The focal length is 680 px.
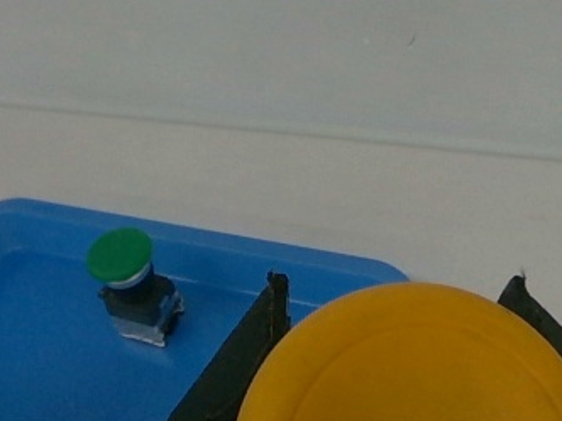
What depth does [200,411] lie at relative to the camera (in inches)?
2.89

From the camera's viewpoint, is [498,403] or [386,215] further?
[386,215]

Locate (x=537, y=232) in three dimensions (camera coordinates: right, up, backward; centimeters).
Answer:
(17.6, -1.6, -45.9)

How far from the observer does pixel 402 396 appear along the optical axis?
69mm

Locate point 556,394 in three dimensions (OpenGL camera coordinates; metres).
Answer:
(0.028, -0.019, -0.070)

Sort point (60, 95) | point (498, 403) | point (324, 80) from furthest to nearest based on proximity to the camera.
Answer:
point (60, 95) → point (324, 80) → point (498, 403)

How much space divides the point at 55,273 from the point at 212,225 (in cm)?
11.2

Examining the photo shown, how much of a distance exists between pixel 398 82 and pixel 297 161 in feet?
0.335

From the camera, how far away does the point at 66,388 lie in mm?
427

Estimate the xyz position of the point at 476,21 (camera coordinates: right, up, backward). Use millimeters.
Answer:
(145, 141, -489)

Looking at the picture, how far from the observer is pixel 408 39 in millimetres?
510

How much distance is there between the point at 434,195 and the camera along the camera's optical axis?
1.622ft

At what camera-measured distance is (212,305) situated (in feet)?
1.469

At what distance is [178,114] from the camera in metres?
0.600

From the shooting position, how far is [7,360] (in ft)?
1.466

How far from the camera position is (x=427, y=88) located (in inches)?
20.58

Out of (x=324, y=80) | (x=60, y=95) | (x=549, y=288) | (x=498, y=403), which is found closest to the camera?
(x=498, y=403)

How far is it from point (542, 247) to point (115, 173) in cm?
33.2

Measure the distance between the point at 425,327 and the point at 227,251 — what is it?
0.373 meters

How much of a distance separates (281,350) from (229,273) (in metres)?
0.377

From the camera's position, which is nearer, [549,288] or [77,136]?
[549,288]

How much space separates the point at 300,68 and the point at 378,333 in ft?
1.617
